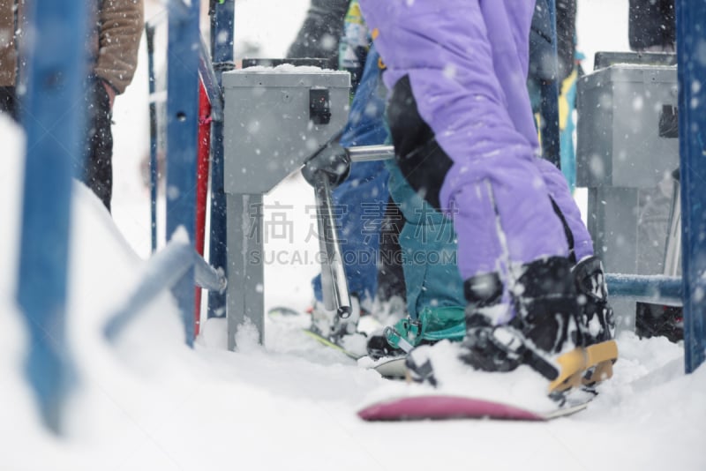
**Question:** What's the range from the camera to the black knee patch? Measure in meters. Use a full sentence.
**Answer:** The distance from the camera to the black knee patch comes out to 2.53 m.

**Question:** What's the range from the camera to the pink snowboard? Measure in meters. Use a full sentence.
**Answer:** The distance from the camera to the pink snowboard comes out to 2.19 m.

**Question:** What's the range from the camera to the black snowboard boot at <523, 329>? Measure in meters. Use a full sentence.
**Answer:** The distance from the camera to the black snowboard boot at <523, 329> comes out to 2.32 m.

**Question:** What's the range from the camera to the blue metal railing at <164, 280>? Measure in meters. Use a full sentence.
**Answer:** The distance from the camera to the blue metal railing at <164, 280> comes out to 2.25 m.

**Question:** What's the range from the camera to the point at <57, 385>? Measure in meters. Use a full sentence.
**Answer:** The distance from the camera to the point at <57, 385> comes out to 1.77 m.

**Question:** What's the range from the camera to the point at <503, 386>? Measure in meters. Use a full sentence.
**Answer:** The distance from the camera to the point at <503, 386> comes out to 2.27 m.

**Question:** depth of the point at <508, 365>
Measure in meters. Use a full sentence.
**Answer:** The distance from the camera to the point at <508, 365> is 2.32 m.

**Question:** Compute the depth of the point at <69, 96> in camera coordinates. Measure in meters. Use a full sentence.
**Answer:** Along the camera's viewing axis, the point at <69, 96> is 1.76 m out.

